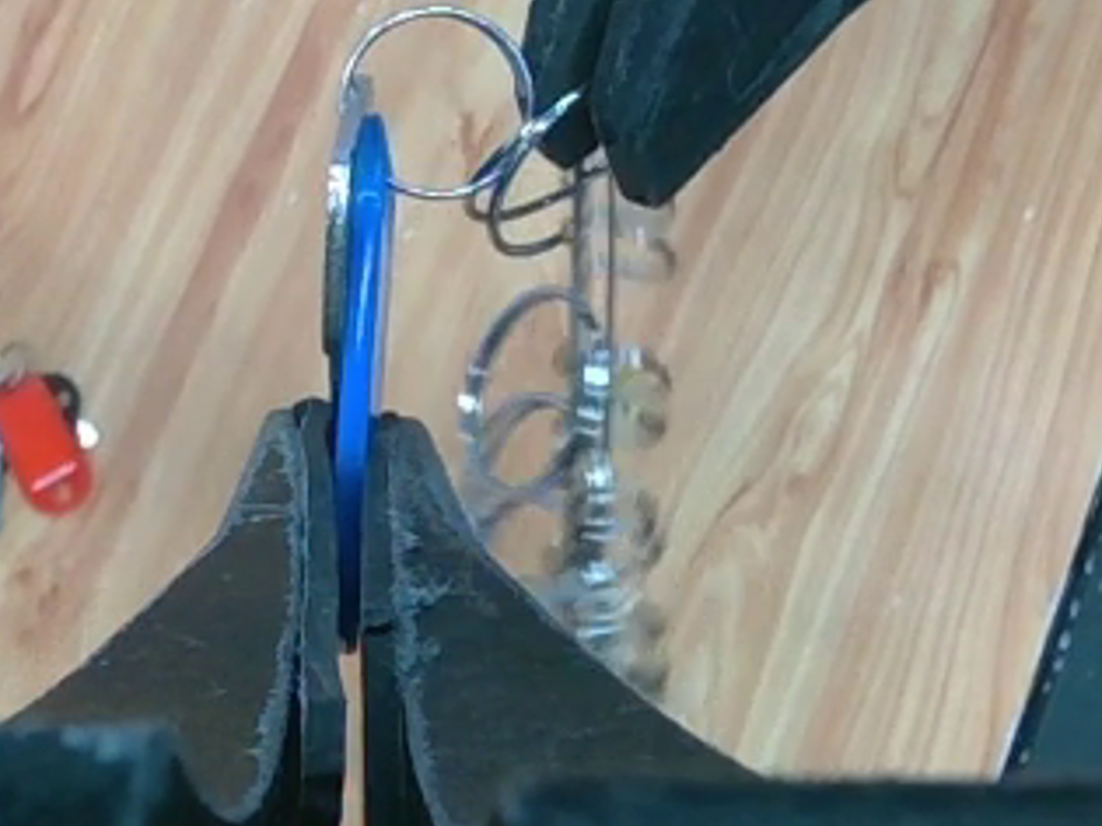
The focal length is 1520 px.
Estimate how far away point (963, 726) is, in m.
0.400
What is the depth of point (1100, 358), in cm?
42.0
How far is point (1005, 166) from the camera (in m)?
0.443
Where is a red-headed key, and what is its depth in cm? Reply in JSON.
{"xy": [47, 460], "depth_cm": 47.3}
